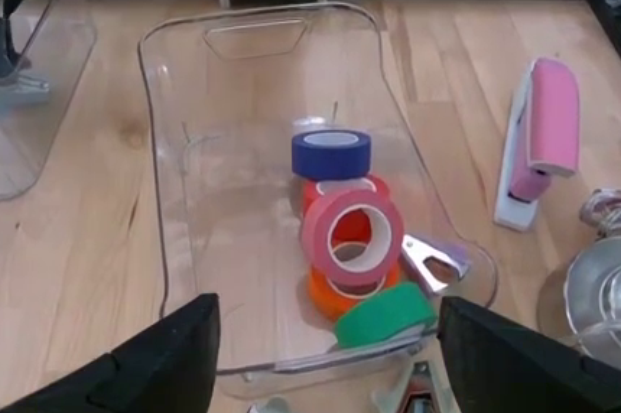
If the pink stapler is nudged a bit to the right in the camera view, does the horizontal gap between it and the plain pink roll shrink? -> No
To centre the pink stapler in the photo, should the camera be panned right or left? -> Right
